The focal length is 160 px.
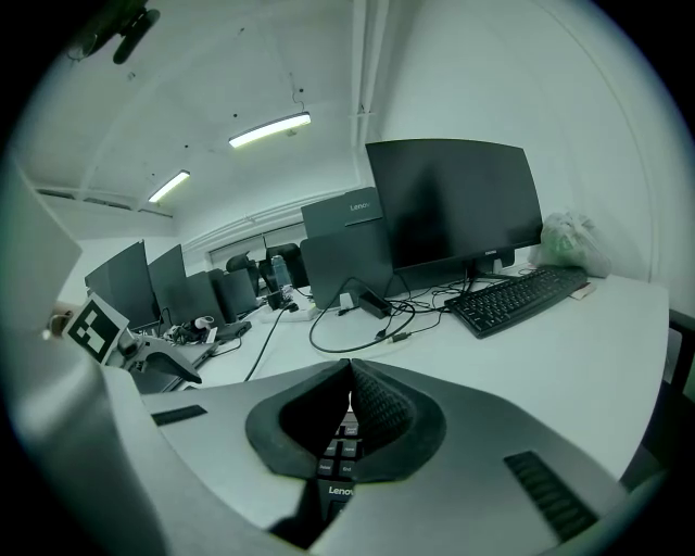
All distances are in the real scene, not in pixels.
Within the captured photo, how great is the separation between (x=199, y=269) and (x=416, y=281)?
4704mm

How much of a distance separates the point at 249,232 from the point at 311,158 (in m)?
1.98

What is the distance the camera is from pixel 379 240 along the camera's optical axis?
0.49 metres

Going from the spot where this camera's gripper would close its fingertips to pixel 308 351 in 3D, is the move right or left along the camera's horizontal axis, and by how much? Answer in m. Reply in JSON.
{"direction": "left", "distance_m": 0.085}

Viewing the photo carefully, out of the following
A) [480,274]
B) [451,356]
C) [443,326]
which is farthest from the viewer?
[480,274]

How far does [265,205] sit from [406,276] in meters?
3.27

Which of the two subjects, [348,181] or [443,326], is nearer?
[443,326]

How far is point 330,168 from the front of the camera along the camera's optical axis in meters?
2.73

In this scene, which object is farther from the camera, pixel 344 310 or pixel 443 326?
pixel 344 310

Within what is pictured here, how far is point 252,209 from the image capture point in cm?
282.3

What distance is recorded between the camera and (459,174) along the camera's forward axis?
0.36 metres

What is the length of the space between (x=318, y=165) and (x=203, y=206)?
2.59 m

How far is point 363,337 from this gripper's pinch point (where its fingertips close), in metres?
0.26

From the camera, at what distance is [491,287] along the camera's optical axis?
33.9 cm

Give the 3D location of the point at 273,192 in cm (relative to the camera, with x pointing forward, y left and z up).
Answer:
(277.2, 148.8, 163.0)

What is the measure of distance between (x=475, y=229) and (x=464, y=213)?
5.6cm

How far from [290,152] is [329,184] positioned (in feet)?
3.19

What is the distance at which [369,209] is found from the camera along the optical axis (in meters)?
0.65

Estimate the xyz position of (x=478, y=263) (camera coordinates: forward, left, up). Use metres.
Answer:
(0.482, -0.439, 0.049)

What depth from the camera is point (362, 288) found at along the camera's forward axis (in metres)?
0.52

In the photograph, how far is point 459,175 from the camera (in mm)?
365

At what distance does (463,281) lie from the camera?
1.682 ft

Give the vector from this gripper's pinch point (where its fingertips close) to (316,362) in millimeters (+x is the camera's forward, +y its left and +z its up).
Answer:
(189, 60, -112)

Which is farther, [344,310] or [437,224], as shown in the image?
[344,310]

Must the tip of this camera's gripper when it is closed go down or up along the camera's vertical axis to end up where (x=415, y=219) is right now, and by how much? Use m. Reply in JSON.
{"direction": "up", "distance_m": 0.201}

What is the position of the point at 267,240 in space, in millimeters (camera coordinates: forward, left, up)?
(3394, 1856, 831)

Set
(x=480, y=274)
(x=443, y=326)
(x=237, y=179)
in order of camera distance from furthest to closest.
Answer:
(x=237, y=179), (x=480, y=274), (x=443, y=326)
